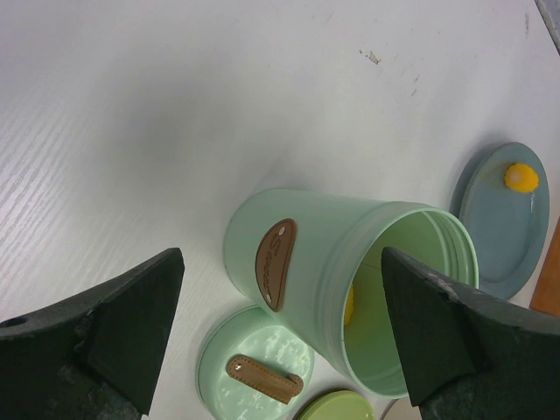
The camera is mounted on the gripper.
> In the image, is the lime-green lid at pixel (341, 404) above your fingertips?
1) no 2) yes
1
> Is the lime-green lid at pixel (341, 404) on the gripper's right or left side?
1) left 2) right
2
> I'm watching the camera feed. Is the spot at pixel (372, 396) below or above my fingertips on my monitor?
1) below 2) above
1
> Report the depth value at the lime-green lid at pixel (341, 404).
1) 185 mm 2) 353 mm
2
